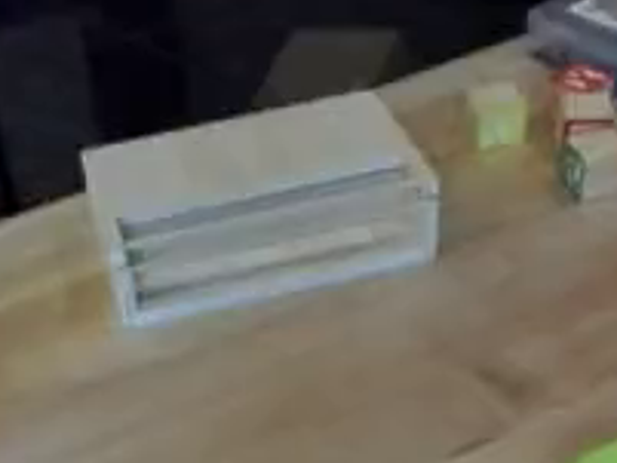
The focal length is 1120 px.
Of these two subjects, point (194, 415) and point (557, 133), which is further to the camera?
point (557, 133)

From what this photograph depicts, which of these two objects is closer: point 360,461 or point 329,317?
point 360,461

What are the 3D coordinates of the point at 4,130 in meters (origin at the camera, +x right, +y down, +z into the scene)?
(-0.707, -0.237, 2.576)

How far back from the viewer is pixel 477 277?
2.108ft

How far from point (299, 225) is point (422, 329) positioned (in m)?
0.094

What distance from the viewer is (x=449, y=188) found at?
71.5 cm

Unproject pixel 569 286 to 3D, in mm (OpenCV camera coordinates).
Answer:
(140, 31, 631)

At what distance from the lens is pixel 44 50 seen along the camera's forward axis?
2877 mm

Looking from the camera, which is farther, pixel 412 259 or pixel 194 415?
pixel 412 259

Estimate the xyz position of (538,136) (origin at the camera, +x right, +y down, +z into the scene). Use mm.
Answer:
(145, -59, 757)

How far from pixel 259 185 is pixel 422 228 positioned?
9.4 cm

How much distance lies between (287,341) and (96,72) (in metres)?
1.199

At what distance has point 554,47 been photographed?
824 mm

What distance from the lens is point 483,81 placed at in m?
0.818

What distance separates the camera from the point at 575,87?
74.3 centimetres

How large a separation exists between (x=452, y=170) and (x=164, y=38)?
41.94 inches

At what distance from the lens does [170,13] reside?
1744 millimetres

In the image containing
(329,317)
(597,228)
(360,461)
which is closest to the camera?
(360,461)

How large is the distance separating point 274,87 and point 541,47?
1.661 m

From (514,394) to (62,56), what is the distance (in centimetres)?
244.5

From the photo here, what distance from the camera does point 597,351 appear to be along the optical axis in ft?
1.931

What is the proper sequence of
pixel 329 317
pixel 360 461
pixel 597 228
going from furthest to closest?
pixel 597 228 → pixel 329 317 → pixel 360 461

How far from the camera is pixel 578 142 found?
69.1 centimetres
